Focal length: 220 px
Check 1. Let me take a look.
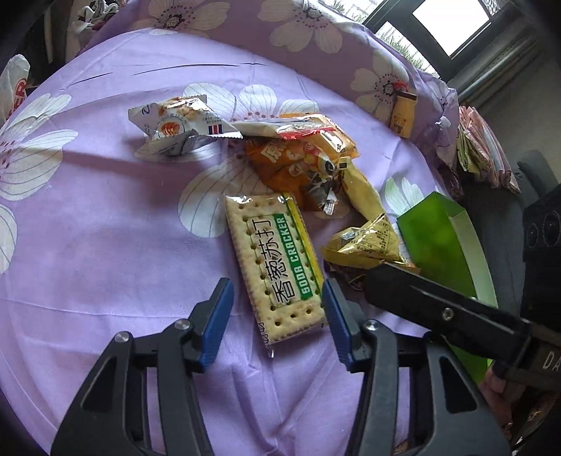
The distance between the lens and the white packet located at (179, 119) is 12.1 cm.
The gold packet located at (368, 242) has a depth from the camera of 15.0 cm.
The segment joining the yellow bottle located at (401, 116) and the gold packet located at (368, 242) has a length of 52.9 cm.
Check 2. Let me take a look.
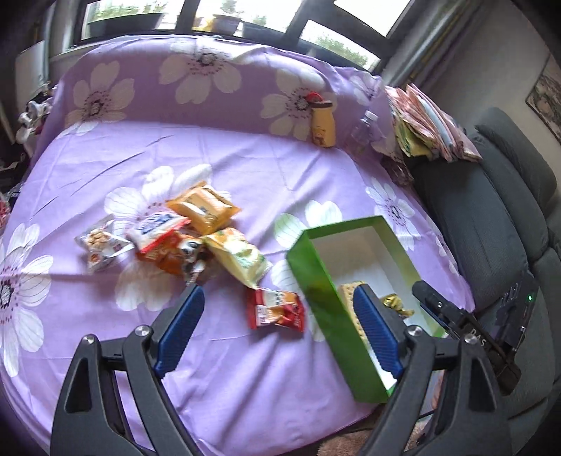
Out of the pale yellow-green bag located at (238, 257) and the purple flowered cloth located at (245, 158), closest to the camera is the pale yellow-green bag.
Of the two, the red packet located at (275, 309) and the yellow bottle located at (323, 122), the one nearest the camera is the red packet.
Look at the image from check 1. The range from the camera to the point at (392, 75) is 42.3 cm.
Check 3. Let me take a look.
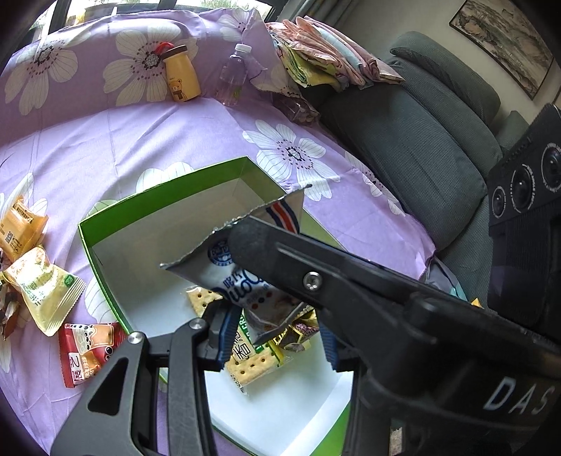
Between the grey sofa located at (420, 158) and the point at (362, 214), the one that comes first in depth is the point at (362, 214).
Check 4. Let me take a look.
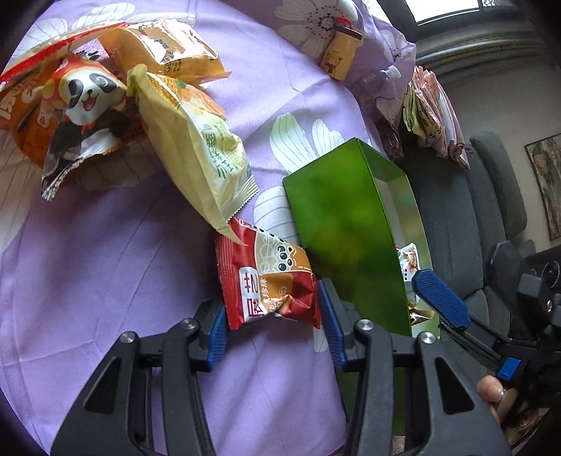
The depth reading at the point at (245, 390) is 9.7 cm.
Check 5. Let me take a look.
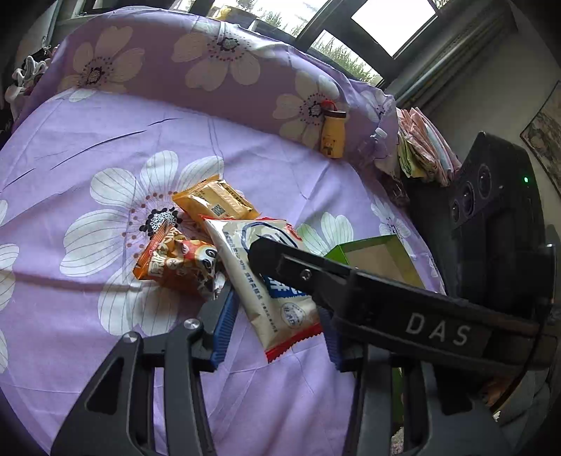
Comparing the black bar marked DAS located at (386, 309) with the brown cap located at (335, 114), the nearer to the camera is the black bar marked DAS.
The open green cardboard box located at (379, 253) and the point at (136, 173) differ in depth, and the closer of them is the point at (136, 173).
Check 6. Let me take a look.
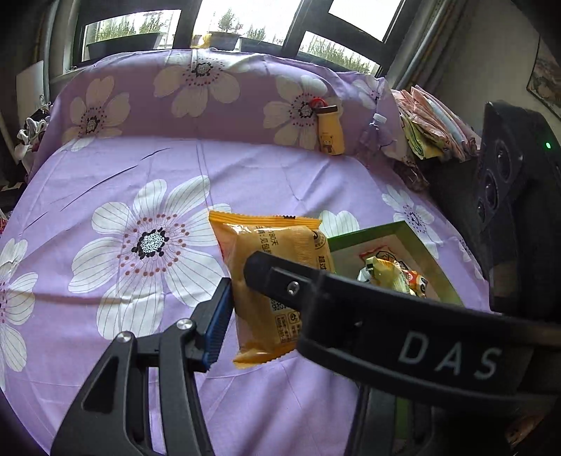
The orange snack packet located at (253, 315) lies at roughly 10.2 cm from the camera.
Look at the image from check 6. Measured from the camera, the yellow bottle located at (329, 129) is 51.3 cm away.
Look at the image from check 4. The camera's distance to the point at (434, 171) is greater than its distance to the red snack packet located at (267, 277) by 54.7 cm.
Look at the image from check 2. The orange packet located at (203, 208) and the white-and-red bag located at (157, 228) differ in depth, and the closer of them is the white-and-red bag.
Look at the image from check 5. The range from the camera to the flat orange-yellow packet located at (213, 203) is 24.2 cm.
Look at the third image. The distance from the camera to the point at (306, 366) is 19.1 cm.
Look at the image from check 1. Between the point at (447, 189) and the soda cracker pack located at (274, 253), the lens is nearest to the soda cracker pack located at (274, 253).
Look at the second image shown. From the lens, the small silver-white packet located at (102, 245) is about 19.4 cm away.
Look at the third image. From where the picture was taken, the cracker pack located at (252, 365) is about 16.1 cm away.
